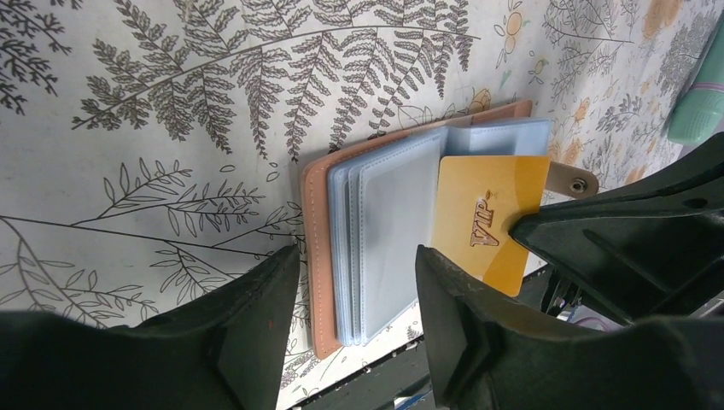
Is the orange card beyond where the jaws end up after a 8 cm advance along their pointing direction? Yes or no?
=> No
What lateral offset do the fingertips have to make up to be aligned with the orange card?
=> Right: 6.4 cm
